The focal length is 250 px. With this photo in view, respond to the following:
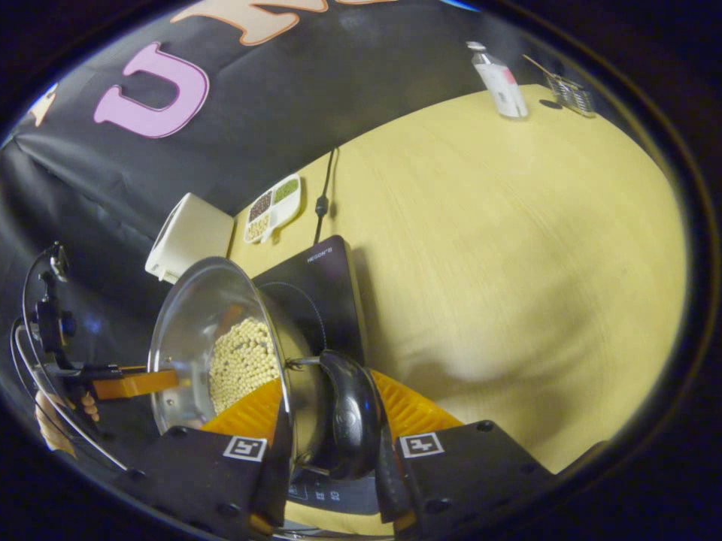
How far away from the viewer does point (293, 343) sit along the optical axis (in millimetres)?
132

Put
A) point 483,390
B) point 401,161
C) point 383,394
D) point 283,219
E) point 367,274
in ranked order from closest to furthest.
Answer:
1. point 383,394
2. point 483,390
3. point 367,274
4. point 401,161
5. point 283,219

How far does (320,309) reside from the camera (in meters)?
0.236

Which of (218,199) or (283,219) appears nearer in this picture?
(283,219)

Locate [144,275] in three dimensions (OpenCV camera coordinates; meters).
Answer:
(-0.758, 0.013, 0.595)

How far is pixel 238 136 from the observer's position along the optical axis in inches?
15.36

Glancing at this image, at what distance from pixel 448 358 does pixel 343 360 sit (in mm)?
134

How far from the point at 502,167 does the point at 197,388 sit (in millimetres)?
537

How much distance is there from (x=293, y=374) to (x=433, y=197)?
288mm

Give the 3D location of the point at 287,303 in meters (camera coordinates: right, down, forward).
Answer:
(-0.083, 0.043, 0.263)

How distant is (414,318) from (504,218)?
16.4 cm

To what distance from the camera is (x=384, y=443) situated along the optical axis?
73mm

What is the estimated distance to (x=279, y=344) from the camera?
0.116 m

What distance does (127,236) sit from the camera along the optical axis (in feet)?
1.600

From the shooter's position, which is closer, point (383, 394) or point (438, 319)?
point (383, 394)

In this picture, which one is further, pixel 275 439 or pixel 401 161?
pixel 401 161

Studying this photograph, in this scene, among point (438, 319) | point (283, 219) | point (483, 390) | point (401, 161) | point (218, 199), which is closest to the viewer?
point (483, 390)

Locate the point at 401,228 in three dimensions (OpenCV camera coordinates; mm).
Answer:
(53, -62, 305)

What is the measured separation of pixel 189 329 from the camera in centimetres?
25.0

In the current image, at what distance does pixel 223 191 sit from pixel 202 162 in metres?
0.111

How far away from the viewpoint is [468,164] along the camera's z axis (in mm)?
293

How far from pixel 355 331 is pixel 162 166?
61.0 centimetres

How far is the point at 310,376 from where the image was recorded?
0.127 metres
